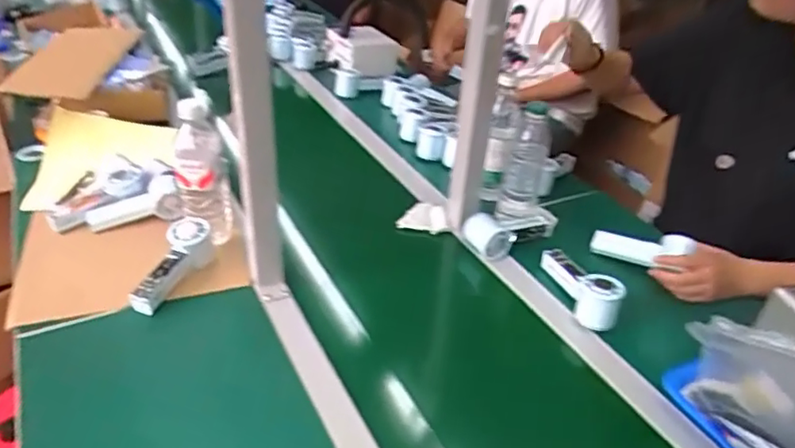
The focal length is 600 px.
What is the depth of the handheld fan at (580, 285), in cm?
83.9
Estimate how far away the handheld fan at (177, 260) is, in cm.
80.7
